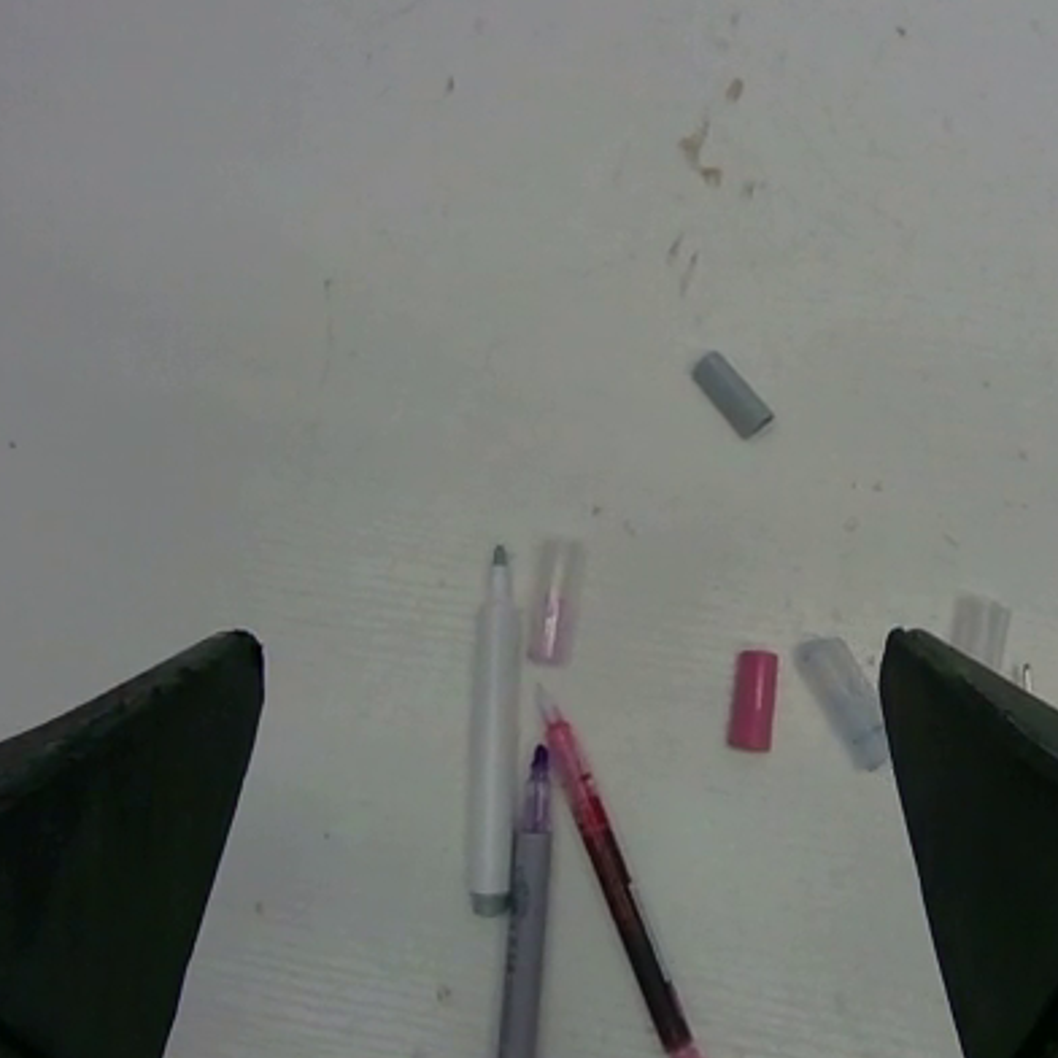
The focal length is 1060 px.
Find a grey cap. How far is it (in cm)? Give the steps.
Pixel: (732, 392)
Opposite edges: (700, 360), (762, 431)
Size in the image = sqrt((762 - 700)^2 + (431 - 360)^2) = 94 px
Physical size ≈ 3.2 cm
Distance from the camera = focal length * physical size / size in the image = 1060 * 3.2 / 94 = 36.1 cm
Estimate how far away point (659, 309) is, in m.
0.37
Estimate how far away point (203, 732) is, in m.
0.13
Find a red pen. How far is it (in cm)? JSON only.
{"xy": [622, 900], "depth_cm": 30.9}
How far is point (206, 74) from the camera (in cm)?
38.6
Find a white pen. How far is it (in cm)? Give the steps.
Pixel: (492, 738)
Opposite edges: (484, 913), (501, 547)
Size in the image = sqrt((501 - 484)^2 + (913 - 547)^2) = 366 px
Physical size ≈ 11.0 cm
Distance from the camera = focal length * physical size / size in the image = 1060 * 11.0 / 366 = 31.9 cm
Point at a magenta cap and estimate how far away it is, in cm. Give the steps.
Pixel: (754, 700)
Opposite edges: (747, 752), (757, 652)
Size in the image = sqrt((757 - 747)^2 + (752 - 652)^2) = 100 px
Physical size ≈ 3.1 cm
Distance from the camera = focal length * physical size / size in the image = 1060 * 3.1 / 100 = 32.9 cm
